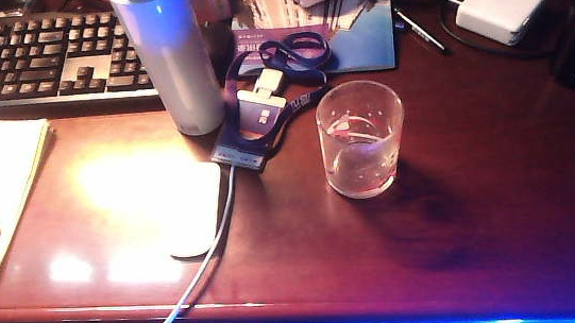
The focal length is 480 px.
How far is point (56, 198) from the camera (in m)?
0.54
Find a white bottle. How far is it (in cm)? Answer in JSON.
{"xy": [166, 48], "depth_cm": 46.0}
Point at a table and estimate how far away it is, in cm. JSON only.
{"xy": [461, 235], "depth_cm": 46.2}
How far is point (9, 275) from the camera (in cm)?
49.4
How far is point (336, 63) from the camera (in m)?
0.59
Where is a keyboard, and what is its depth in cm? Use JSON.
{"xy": [41, 56], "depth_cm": 62.0}
